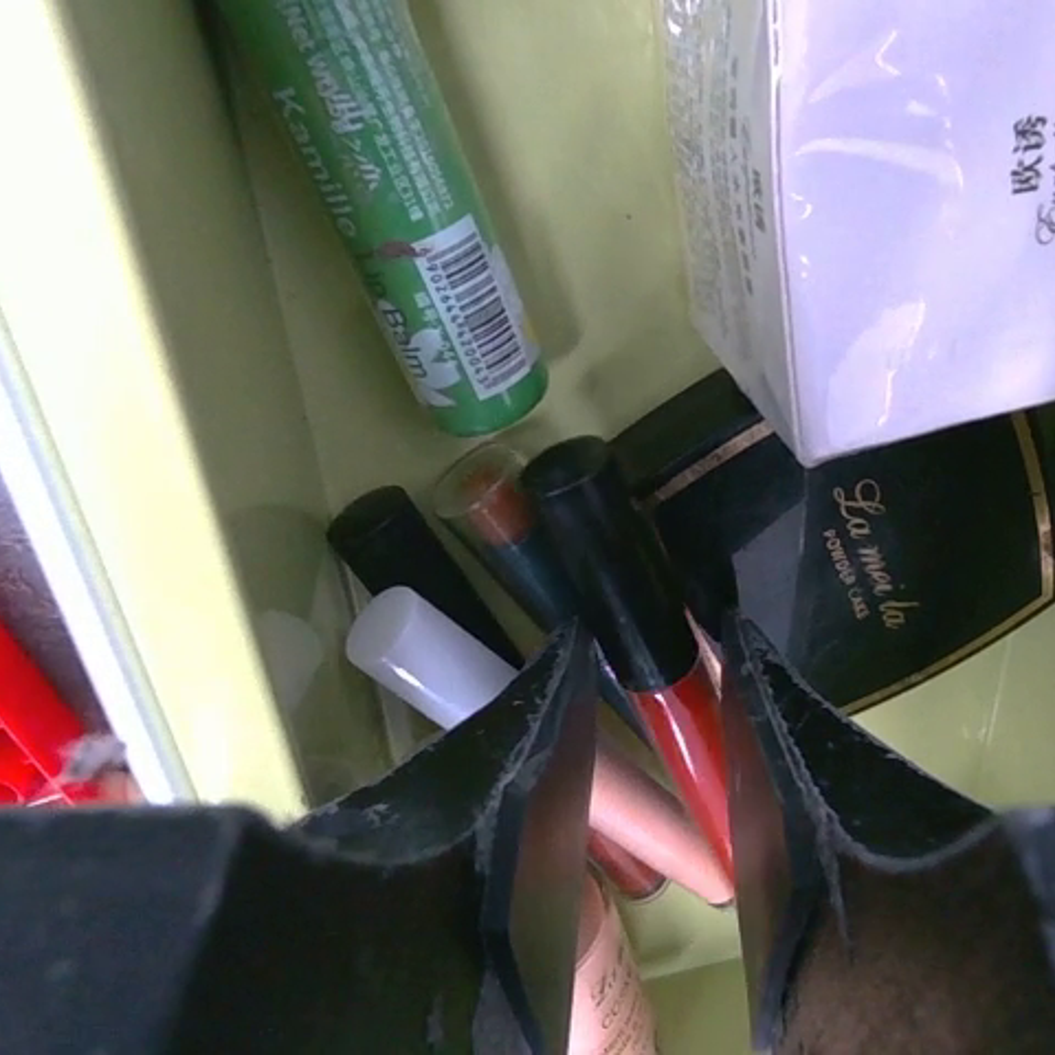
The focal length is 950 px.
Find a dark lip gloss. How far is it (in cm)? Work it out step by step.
Position in the image: (629, 603)
Endpoints: (616, 676), (692, 637)
Span in pixels = √((692 - 616)² + (676 - 637)²) = 85 px
True span ≈ 1.3 cm
Distance = focal length · true span / span in pixels = 950 · 1.3 / 85 = 14.5 cm
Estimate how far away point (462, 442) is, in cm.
14.3
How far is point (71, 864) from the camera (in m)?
0.03
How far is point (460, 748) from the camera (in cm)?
9.2
